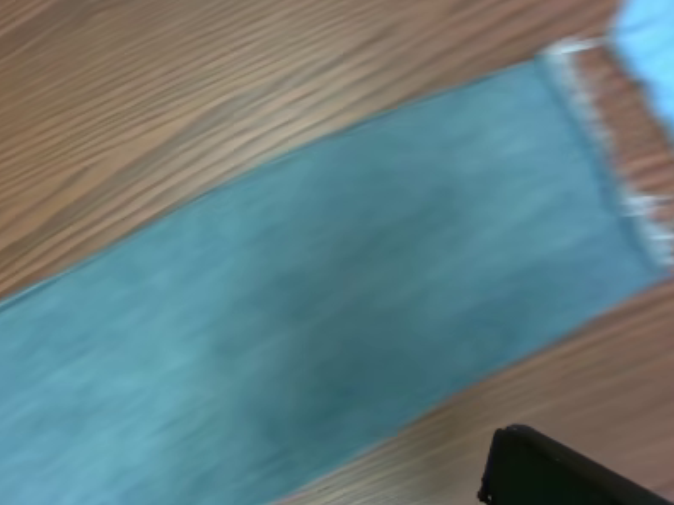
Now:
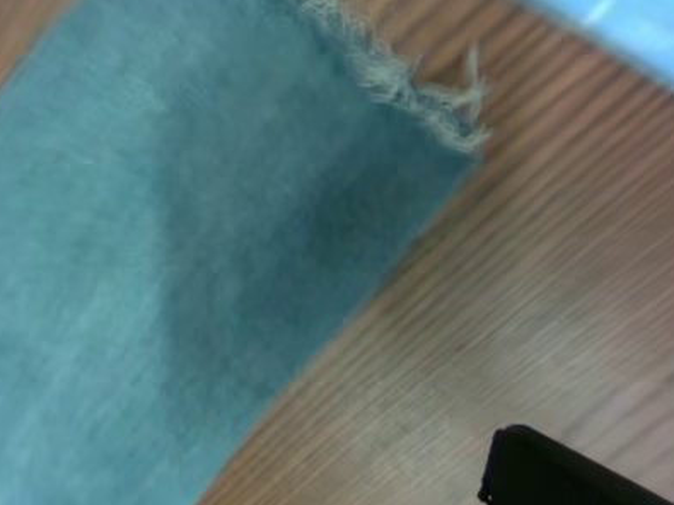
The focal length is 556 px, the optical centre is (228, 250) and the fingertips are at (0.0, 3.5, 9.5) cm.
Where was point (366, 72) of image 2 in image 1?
[623, 197]
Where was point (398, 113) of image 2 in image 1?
[634, 226]
